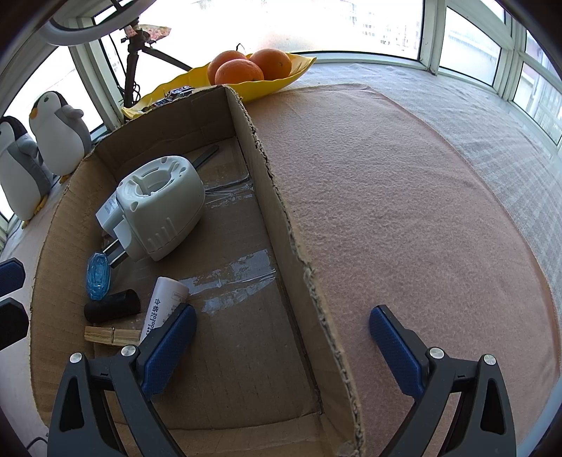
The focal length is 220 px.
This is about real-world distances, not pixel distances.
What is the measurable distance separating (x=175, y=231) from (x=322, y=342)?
0.10 metres

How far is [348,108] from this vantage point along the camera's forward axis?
228 millimetres

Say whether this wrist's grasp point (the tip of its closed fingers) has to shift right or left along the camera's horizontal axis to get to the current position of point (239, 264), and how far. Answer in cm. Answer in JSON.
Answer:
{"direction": "left", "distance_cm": 2.7}

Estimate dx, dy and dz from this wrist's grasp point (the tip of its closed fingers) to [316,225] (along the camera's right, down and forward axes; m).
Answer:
(0.021, -0.048, 0.013)

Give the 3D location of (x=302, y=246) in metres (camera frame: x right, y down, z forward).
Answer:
(0.006, 0.001, 0.065)

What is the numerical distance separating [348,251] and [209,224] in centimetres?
9.6

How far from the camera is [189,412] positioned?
8.5 centimetres

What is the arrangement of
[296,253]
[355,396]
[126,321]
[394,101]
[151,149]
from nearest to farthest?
1. [355,396]
2. [296,253]
3. [126,321]
4. [151,149]
5. [394,101]

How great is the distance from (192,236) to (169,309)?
59mm

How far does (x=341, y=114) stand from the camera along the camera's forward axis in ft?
0.72

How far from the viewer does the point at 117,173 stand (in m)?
0.18

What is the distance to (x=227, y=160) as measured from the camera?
18.1cm

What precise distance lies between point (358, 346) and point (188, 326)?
91mm

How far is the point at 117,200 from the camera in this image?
103mm

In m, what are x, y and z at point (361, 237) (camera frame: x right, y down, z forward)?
(0.051, -0.004, 0.135)

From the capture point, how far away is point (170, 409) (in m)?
0.09

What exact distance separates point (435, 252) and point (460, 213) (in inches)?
2.22

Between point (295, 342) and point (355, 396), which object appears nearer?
point (355, 396)

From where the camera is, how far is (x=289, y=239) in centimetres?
6.8

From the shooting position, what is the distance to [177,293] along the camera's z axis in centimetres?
10.7

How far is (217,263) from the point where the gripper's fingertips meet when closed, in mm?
49

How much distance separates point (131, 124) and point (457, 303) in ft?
1.02

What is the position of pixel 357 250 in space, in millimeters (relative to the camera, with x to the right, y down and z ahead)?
(47, 4, 131)

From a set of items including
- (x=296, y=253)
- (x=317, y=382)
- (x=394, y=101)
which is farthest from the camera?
(x=394, y=101)

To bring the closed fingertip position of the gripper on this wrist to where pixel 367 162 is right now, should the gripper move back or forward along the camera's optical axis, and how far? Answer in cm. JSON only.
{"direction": "forward", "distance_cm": 4.2}

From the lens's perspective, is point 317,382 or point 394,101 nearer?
point 317,382
